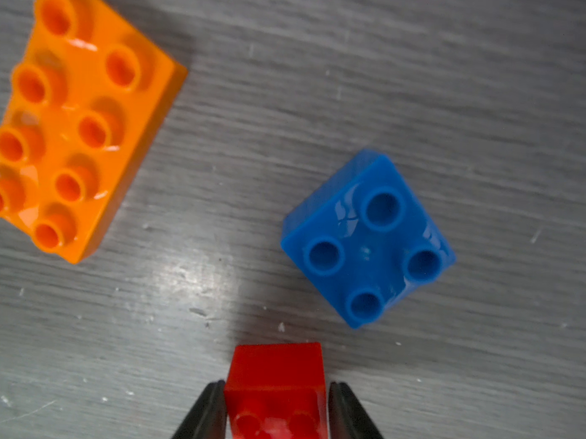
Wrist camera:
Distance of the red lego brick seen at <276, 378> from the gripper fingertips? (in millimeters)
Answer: 12 mm
